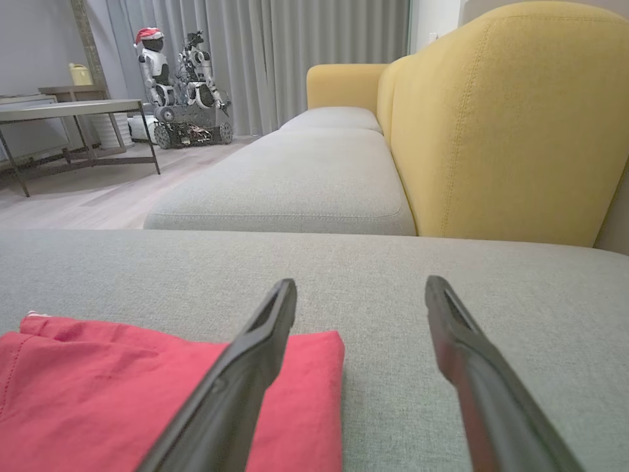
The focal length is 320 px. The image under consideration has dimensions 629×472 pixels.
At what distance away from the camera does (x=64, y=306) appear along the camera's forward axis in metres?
0.314

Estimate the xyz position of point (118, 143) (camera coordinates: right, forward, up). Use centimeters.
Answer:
(-171.8, 313.3, 80.7)

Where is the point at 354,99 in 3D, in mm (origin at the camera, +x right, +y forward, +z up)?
(337, 2722, 1119)

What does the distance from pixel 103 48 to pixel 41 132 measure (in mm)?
1452

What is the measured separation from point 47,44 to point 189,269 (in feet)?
11.420

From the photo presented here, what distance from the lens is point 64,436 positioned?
16.2 cm

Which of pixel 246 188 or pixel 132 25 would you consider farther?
pixel 132 25

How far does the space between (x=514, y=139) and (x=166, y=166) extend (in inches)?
100.14

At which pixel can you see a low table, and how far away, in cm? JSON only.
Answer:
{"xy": [67, 109], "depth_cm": 192.3}

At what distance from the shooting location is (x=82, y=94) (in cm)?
277.2

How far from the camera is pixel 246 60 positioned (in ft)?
11.691

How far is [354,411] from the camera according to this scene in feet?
0.625

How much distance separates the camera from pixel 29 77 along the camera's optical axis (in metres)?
2.655

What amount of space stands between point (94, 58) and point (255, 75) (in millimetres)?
1401

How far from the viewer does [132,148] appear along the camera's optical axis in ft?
10.869

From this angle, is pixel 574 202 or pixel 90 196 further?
pixel 90 196

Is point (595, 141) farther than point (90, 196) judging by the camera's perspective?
No

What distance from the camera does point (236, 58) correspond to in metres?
3.565

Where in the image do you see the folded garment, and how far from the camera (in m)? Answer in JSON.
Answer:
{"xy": [100, 387], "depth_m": 0.186}
